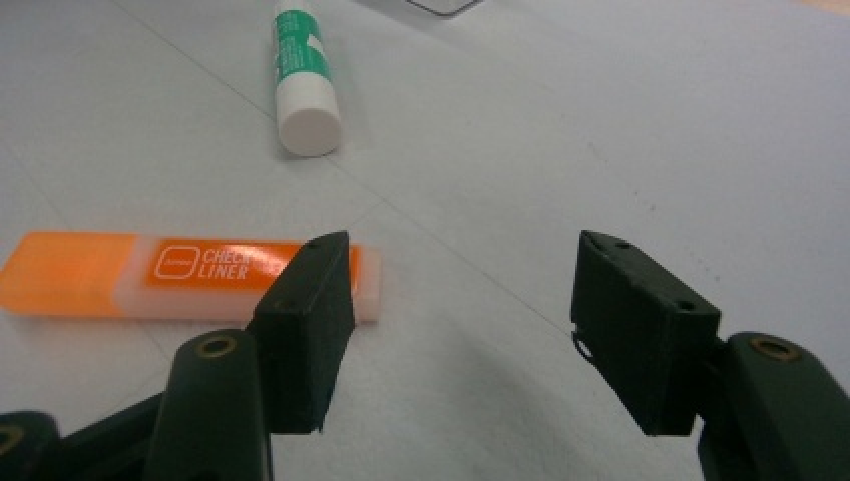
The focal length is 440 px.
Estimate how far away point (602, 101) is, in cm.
21.7
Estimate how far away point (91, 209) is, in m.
0.171
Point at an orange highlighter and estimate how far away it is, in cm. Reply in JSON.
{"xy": [75, 275], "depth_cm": 13.2}
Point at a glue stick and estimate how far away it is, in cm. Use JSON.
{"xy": [305, 97], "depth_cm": 17.4}
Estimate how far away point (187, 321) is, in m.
0.142
